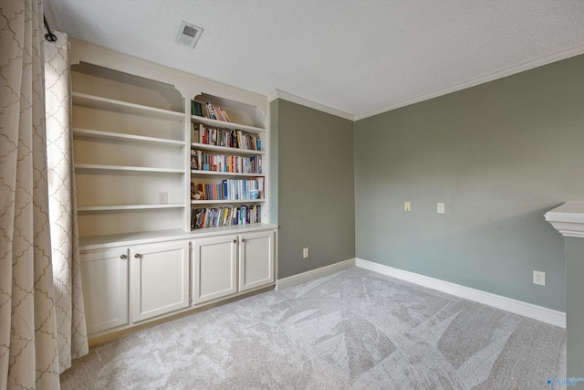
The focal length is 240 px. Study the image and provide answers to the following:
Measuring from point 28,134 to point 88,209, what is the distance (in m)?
1.31

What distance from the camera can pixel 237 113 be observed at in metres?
3.01

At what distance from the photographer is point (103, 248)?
182cm

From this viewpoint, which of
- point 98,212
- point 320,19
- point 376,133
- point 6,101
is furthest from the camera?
point 376,133

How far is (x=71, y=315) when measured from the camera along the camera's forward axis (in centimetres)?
161

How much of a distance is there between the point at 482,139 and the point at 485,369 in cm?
204

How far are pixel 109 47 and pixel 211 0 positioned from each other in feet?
3.66

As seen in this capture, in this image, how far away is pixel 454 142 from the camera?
2656 millimetres

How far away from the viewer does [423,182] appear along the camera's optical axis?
9.57 feet

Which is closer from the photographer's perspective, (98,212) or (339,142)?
(98,212)

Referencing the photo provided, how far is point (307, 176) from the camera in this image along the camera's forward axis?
3125 mm

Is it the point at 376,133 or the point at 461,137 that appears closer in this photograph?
the point at 461,137

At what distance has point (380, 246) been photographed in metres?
3.36

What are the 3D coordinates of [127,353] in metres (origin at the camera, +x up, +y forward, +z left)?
(-1.13, 1.73, 1.18)

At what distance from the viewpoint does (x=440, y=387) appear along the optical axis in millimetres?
1417

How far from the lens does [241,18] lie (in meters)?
1.63

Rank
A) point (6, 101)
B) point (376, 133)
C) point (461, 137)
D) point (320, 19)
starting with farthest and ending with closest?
point (376, 133), point (461, 137), point (320, 19), point (6, 101)

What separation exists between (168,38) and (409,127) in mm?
2740

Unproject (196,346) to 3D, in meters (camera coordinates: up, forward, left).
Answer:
(-1.13, 1.79, 0.71)

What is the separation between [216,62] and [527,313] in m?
3.62

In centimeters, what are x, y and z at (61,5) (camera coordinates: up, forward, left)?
(120, 153, 147)

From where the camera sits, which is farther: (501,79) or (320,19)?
(501,79)

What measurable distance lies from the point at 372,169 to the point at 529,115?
166 centimetres
